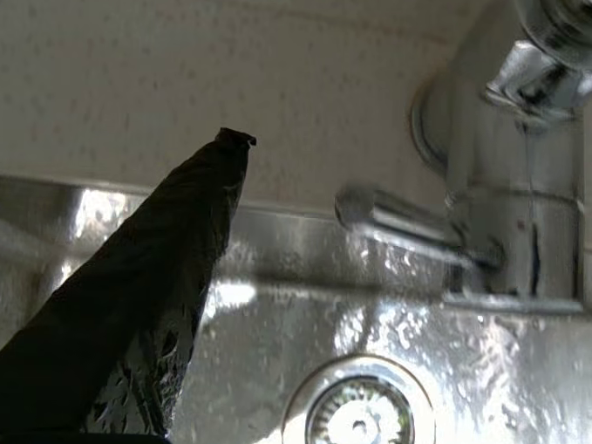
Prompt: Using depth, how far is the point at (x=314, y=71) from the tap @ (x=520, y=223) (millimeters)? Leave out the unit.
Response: 112

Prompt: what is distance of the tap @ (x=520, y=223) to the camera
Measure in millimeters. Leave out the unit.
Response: 167

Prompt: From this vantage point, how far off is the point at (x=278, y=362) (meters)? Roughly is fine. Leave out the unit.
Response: 0.41

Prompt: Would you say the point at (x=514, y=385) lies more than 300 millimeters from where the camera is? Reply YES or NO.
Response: YES

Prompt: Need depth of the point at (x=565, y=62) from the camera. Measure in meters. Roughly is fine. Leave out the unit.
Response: 0.15

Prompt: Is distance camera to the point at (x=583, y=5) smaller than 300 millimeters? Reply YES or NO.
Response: YES

